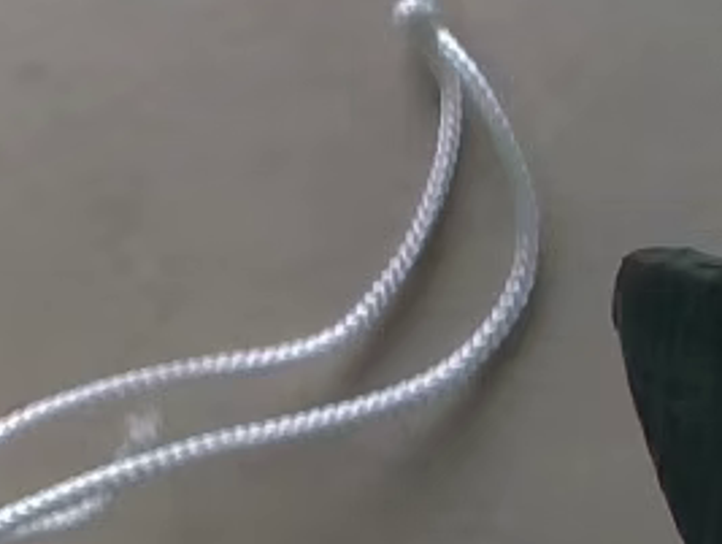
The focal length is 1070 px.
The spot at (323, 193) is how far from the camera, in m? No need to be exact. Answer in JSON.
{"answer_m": 0.18}
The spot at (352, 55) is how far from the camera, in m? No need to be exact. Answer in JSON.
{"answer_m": 0.19}
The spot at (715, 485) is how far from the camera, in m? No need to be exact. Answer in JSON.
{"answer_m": 0.09}
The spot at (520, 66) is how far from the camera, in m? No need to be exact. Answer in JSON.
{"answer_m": 0.18}
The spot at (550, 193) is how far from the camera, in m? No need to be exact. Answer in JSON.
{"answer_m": 0.17}
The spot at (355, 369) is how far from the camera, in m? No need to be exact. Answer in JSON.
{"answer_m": 0.17}
